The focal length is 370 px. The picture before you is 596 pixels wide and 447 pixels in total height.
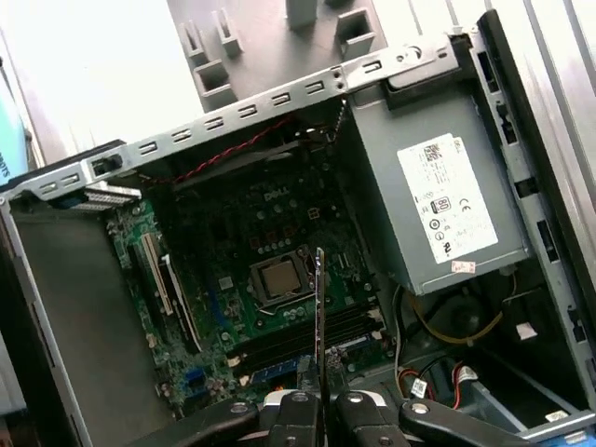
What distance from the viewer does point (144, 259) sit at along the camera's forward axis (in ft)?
1.262

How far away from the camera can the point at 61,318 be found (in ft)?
0.930

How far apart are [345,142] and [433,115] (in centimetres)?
8.2

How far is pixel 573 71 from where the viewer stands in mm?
387

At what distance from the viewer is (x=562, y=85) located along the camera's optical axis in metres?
0.387

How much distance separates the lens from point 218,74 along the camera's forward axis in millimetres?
372

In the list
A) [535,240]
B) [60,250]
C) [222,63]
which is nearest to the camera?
[535,240]

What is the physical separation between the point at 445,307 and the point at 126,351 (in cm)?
32.5

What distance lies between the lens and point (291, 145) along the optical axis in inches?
9.47

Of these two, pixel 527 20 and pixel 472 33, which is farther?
pixel 527 20

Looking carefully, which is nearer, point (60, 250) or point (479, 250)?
point (479, 250)

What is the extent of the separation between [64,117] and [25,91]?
5.3 cm

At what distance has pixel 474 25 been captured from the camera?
9.05 inches

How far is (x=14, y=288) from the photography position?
0.233 meters

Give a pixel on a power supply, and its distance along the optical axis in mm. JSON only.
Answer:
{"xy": [438, 206], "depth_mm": 240}

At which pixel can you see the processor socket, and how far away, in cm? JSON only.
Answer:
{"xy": [280, 277], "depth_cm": 37.9}

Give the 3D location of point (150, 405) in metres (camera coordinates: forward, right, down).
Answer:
(0.357, -0.143, 0.173)

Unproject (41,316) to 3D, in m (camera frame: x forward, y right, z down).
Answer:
(0.238, -0.166, 0.057)

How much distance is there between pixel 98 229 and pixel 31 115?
0.158 m
